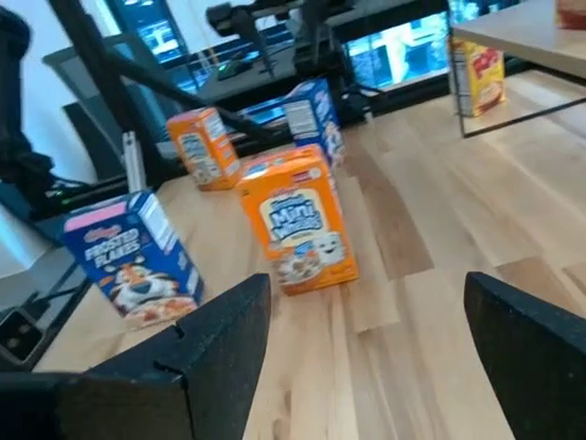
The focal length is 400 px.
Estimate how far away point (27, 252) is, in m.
2.763
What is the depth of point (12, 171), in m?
0.721
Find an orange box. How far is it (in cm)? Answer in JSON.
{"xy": [285, 187], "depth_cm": 31.5}
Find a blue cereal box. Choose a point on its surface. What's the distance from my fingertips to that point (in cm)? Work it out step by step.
Where the fingertips would meet: pixel (373, 287), depth ≈ 10.9 cm
Blue cereal box: pixel (122, 242), depth ≈ 34.5 cm
Ahead = object depth - fingertip depth = 34.5 - 10.9 = 23.6 cm
Right of the fingertips ≈ -19.6 cm
Down from the fingertips ≈ 0.1 cm
Straight-line distance = sqrt(ahead^2 + right^2 + down^2) = sqrt(23.6^2 + (-19.6)^2 + 0.1^2) = 30.7 cm
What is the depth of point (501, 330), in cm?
8.5
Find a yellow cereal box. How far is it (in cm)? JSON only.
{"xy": [477, 60], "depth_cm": 55.6}
